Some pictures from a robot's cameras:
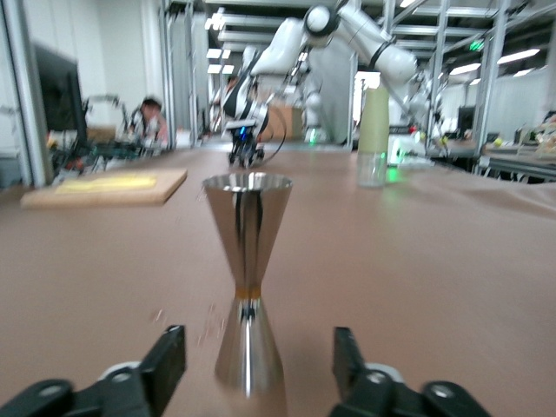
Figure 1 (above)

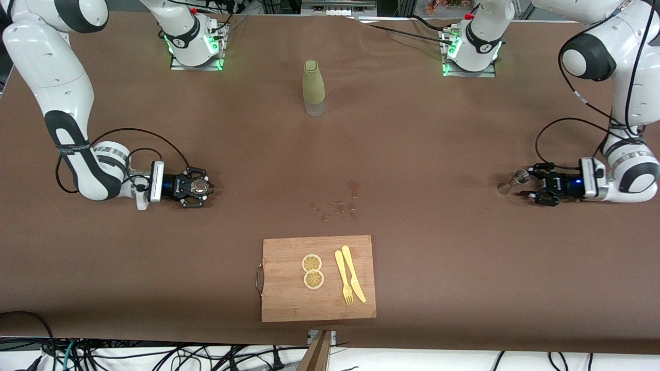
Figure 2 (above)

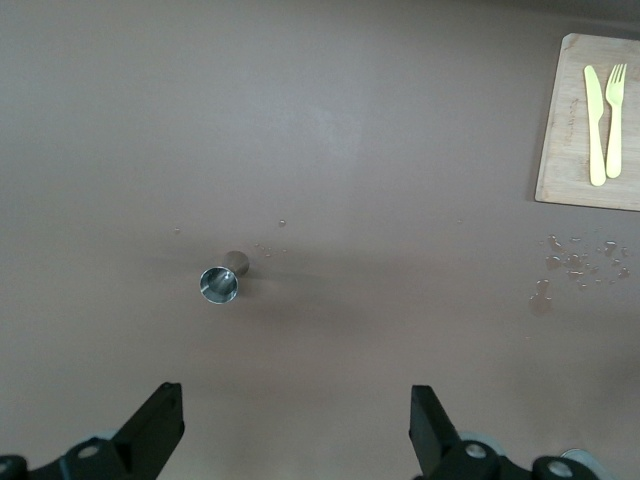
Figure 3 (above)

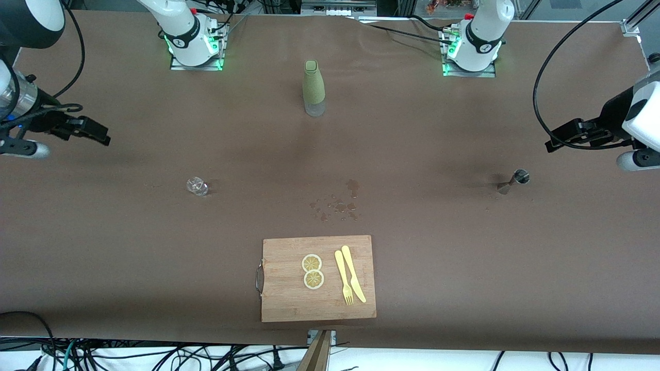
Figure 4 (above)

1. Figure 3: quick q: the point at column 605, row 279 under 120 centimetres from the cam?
Yes
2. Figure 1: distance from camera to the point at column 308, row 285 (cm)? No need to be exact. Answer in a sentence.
I'd say 31 centimetres.
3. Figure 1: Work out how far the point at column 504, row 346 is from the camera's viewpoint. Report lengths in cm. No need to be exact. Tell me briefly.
22 centimetres, roughly.
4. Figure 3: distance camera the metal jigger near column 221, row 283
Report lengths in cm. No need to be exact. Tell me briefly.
Close to 51 centimetres.
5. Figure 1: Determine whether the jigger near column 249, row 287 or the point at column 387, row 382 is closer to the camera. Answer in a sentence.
The point at column 387, row 382 is nearer the lens.
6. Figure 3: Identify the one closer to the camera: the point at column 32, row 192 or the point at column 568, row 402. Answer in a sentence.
The point at column 32, row 192 is the nearer one.
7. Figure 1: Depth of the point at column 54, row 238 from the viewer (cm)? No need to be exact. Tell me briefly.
Approximately 42 centimetres.
